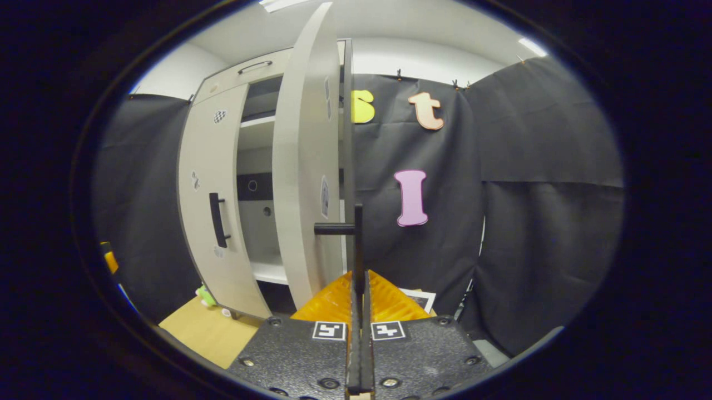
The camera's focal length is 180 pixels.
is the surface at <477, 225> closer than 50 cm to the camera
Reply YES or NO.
NO.
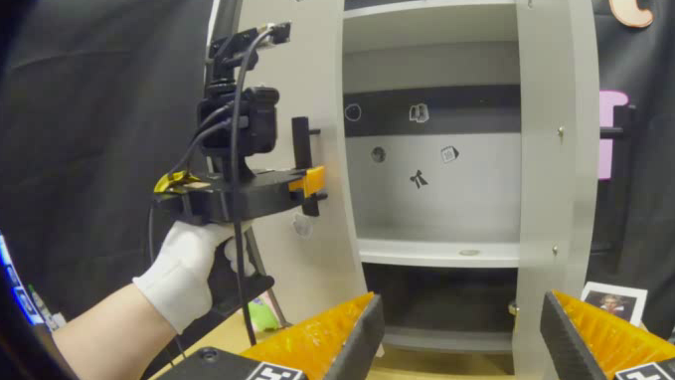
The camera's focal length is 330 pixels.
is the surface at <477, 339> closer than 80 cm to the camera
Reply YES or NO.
YES.
